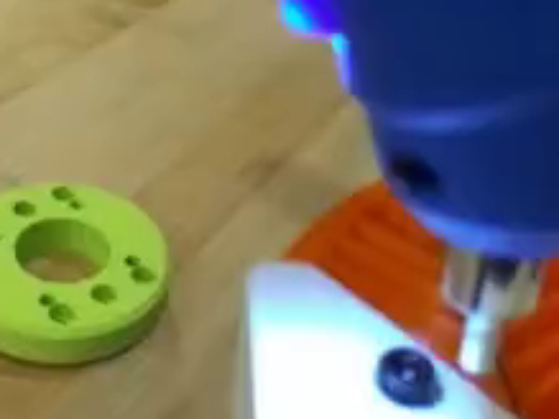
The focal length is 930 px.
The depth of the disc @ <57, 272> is 375 millimeters.
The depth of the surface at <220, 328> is 377 millimeters.
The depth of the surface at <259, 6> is 583 millimeters.
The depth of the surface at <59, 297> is 345 millimeters.
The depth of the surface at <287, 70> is 531 millimeters.
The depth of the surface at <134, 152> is 452 millimeters.
